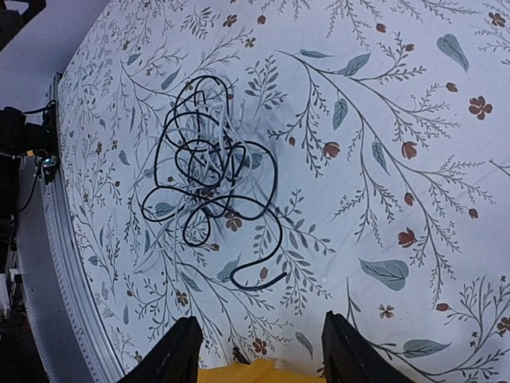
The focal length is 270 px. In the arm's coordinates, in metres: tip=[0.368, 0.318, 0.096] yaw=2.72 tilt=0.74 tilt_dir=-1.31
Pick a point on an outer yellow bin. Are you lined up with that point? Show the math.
Outer yellow bin: at (260, 371)
Where the gripper would land, going straight down: (327, 279)
Error right in the image ≈ -0.040 m
Error up in the image ≈ -0.068 m
Image right, in the arm's axes = (cos(yaw), sin(yaw)) = (cos(2.72), sin(2.72)) = (-0.912, 0.409)
Image up, in the arm's axes = (-sin(yaw), cos(yaw)) = (-0.409, -0.912)
Move = error right × image right + error up × image up = -0.040 × (-0.912, 0.409) + (-0.068) × (-0.409, -0.912) = (0.064, 0.046) m
Target = tip + move = (0.368, 0.318) + (0.064, 0.046) = (0.432, 0.364) m
Length of the move = √(0.064² + 0.046²) = 0.079 m
Lined up (within 0.02 m)? 0.079 ≥ 0.02, so no
